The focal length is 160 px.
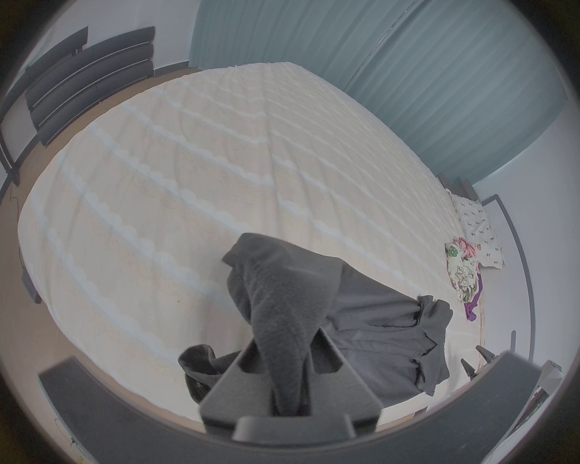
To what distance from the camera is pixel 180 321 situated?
0.119m

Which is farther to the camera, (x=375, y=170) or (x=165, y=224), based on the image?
(x=375, y=170)

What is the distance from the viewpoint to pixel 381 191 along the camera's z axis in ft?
1.202

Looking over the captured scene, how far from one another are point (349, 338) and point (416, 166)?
1028mm

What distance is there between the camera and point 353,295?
0.551 feet

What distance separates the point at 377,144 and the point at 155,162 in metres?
0.687

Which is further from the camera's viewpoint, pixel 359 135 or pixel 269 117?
pixel 359 135

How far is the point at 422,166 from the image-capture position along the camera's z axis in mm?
828

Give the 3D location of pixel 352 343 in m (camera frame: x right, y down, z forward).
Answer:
(0.076, 0.133, 0.156)

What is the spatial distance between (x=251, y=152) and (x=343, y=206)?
0.183m

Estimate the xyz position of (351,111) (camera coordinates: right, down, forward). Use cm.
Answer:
(29.1, -56.7, 59.8)

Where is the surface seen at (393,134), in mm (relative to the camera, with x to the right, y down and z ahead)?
(702, -658, 830)

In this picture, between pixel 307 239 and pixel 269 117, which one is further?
pixel 269 117

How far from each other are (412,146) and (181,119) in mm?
1749

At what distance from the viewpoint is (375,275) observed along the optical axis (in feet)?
0.795

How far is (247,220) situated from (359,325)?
0.190 metres

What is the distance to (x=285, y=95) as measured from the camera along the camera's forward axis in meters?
0.392

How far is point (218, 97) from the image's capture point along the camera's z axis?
0.871ft

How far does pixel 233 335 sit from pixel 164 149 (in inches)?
10.36

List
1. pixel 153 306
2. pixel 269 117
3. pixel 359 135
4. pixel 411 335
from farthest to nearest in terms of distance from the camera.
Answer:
pixel 359 135 > pixel 269 117 > pixel 411 335 > pixel 153 306

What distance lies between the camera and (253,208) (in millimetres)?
197

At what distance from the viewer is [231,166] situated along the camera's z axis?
8.28 inches

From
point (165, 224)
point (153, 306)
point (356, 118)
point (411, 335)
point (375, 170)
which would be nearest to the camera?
point (153, 306)
